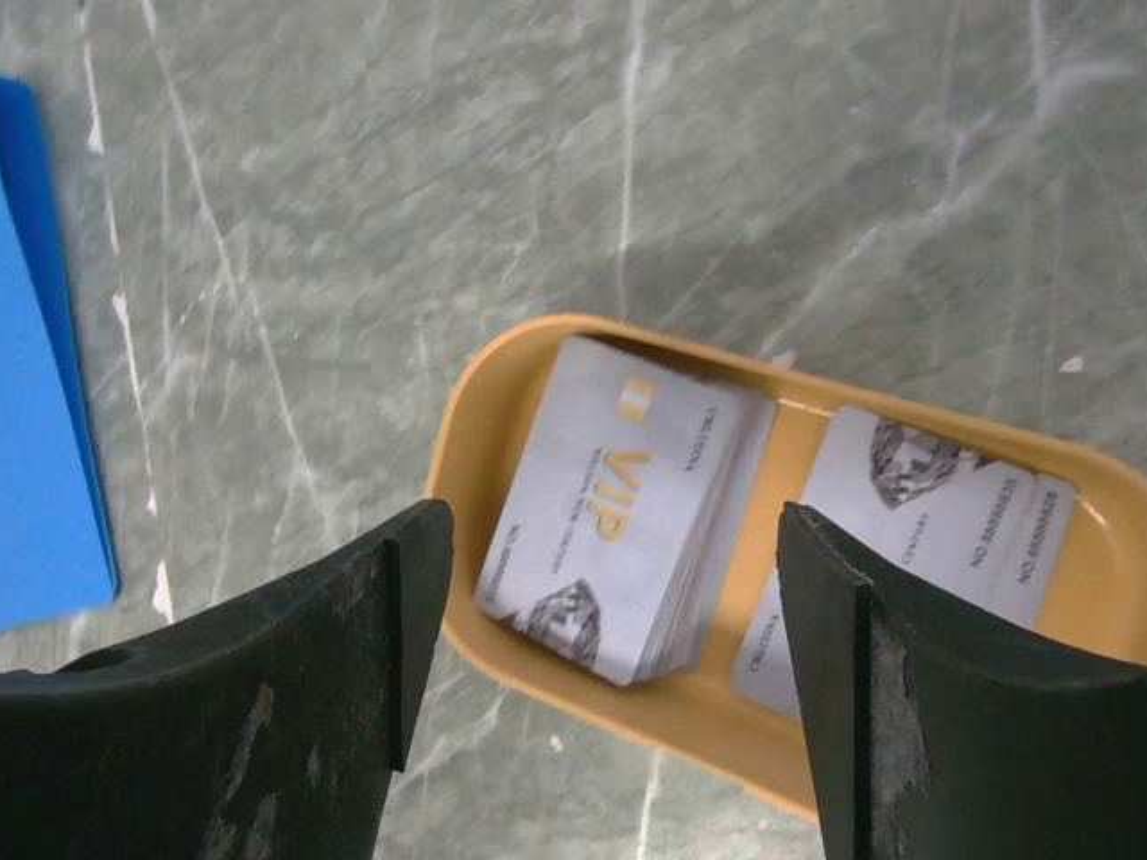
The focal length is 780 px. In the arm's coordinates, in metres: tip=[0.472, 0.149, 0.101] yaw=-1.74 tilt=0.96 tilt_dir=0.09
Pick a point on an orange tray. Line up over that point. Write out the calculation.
Orange tray: pixel (1133, 599)
Going straight down, the gripper lands at: (702, 506)
Error right in the picture ~ 0.104 m
Error up in the picture ~ -0.022 m
Picture right, in the arm's axes = (cos(yaw), sin(yaw)) = (cos(-1.74), sin(-1.74)) = (-0.168, -0.986)
Picture up, in the arm's axes = (-sin(yaw), cos(yaw)) = (0.986, -0.168)
Move = error right * picture right + error up * picture up = 0.104 * (-0.168, -0.986) + (-0.022) * (0.986, -0.168) = (-0.039, -0.099) m
Goal = tip + move = (0.472, 0.149) + (-0.039, -0.099) = (0.433, 0.050) m
Length of the move = sqrt((-0.039)**2 + (-0.099)**2) = 0.106 m
Lined up to begin with (within 0.02 m)? 0.106 >= 0.02, so no
